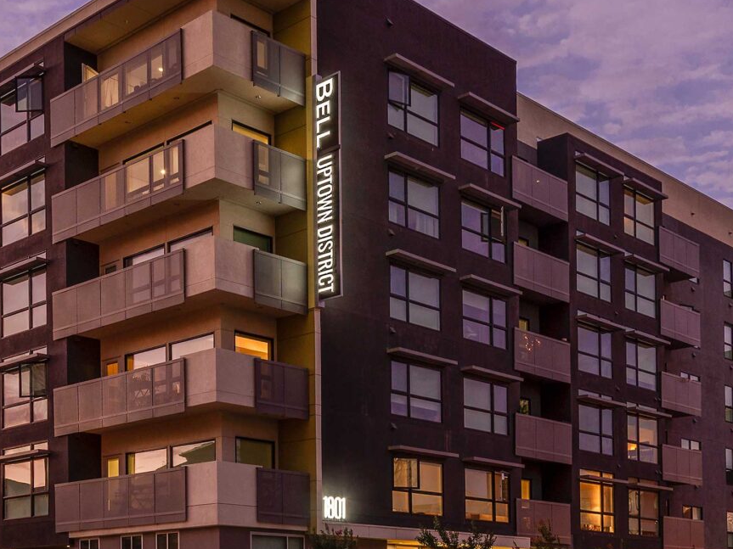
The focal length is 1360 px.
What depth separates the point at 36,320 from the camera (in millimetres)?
45234

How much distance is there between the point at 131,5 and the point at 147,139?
426 cm

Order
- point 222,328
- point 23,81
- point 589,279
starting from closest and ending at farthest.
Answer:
point 222,328, point 23,81, point 589,279

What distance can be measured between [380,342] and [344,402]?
102 inches

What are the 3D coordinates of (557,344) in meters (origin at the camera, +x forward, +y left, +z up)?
(50.96, -7.05, -2.56)

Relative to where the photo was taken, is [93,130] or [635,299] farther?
[635,299]

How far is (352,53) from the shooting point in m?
42.6

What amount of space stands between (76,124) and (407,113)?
10801 mm

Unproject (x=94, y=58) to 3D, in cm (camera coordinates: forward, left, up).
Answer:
(4559, 926, 738)

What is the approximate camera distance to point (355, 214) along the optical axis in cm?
4162

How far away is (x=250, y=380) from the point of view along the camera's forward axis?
37.8 meters

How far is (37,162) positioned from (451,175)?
14.0 m

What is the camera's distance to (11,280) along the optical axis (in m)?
46.5

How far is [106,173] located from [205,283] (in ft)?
20.9

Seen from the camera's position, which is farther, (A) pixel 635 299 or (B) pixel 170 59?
(A) pixel 635 299

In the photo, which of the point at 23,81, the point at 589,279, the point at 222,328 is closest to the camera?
the point at 222,328

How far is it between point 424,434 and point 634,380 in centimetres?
1682

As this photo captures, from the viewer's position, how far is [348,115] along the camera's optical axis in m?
42.0

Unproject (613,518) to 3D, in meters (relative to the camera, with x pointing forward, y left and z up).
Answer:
(54.76, -9.74, -9.66)

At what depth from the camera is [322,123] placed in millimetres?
40193

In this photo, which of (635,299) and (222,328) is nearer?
(222,328)

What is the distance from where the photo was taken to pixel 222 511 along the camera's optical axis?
3650cm

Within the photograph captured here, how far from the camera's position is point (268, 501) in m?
37.9
